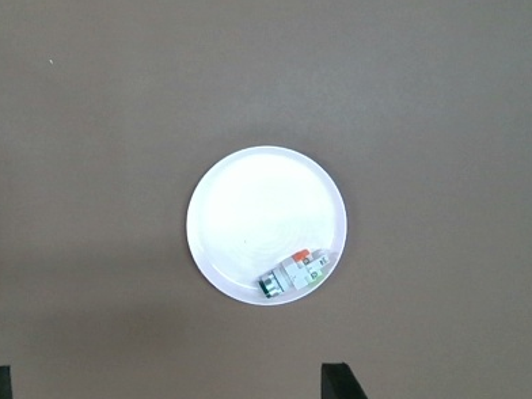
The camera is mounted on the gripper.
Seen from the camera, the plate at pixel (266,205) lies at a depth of 619 mm.
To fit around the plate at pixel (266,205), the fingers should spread 184 mm.
